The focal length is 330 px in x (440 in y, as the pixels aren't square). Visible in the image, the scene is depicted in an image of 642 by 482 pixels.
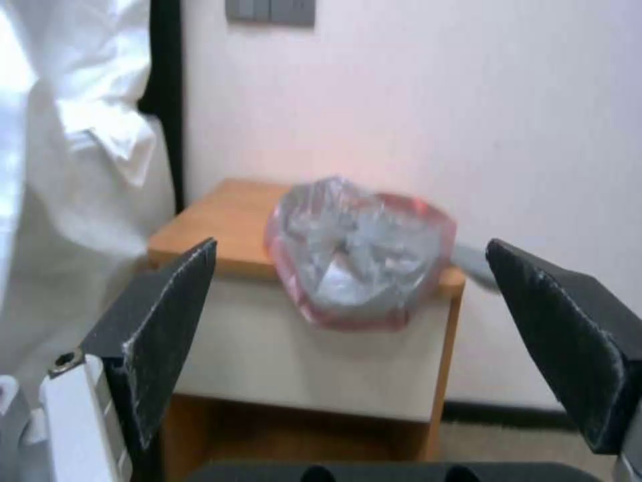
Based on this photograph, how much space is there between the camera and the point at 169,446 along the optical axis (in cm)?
49.2

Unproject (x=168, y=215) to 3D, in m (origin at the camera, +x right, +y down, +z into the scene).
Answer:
(-0.281, -0.036, 0.599)

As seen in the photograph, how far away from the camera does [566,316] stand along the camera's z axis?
8.7cm

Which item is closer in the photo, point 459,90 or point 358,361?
point 358,361

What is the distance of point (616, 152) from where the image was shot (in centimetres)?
64.9

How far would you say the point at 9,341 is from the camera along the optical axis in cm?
23.2

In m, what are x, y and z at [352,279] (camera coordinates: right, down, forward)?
(0.029, 0.027, 0.316)

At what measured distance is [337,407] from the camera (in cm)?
43.3

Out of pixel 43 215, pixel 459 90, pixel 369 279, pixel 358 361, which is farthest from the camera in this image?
pixel 459 90

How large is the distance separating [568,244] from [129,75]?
2.882 ft

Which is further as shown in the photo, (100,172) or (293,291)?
(100,172)

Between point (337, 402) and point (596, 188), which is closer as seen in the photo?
point (337, 402)

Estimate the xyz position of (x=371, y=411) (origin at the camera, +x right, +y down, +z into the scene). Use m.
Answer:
(0.066, 0.168, 0.433)

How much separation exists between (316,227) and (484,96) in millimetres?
459

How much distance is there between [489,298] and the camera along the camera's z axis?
753 mm

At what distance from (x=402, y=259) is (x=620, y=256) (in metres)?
0.69

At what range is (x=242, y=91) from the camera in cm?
66.1

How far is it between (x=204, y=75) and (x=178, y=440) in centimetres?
50.8

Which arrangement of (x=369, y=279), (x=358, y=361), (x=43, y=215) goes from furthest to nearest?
(x=358, y=361)
(x=369, y=279)
(x=43, y=215)

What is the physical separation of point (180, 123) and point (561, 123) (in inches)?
29.96

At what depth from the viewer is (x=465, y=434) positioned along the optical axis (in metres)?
0.82

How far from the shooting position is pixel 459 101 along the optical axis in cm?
64.4

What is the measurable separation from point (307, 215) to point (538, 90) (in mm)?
527
